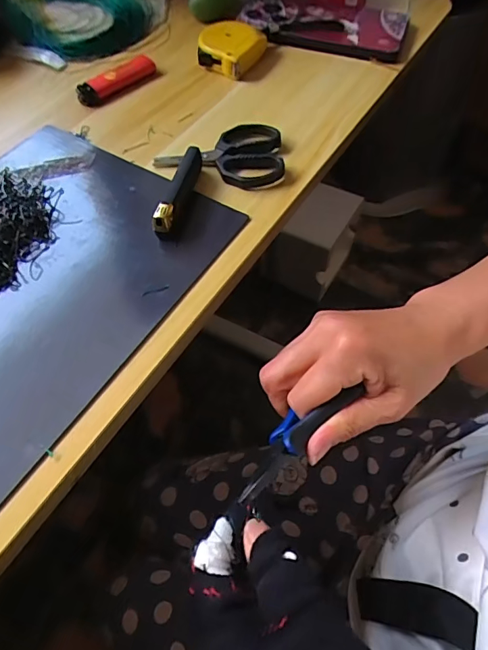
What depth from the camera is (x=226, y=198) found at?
33.5 cm

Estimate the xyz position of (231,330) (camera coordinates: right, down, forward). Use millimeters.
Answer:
(-32, 15, 1166)

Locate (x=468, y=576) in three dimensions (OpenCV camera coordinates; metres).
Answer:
(0.155, 0.173, 0.315)

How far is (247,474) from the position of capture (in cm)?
50.5

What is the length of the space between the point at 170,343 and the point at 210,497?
29.6 centimetres

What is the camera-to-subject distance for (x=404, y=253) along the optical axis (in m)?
1.40

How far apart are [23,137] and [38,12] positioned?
208 millimetres

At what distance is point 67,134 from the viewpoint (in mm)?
377

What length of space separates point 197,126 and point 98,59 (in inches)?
5.72

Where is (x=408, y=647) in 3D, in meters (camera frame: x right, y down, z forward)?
(0.121, 0.237, 0.336)

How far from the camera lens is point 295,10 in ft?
1.50

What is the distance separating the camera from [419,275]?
1.37 metres

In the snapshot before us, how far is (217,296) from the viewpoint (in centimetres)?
29.2

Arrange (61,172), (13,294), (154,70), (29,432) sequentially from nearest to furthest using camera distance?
(29,432) < (13,294) < (61,172) < (154,70)

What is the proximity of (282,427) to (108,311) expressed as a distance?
0.426 ft

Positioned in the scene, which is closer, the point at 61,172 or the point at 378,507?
the point at 61,172

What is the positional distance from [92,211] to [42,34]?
0.24 metres

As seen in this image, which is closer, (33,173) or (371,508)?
(33,173)

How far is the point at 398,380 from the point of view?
0.27 metres

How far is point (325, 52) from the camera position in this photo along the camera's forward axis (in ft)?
1.45

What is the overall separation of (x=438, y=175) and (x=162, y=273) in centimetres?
142.3

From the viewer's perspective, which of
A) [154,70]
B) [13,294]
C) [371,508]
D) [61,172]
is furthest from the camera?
[371,508]

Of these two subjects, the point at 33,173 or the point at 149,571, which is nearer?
the point at 33,173
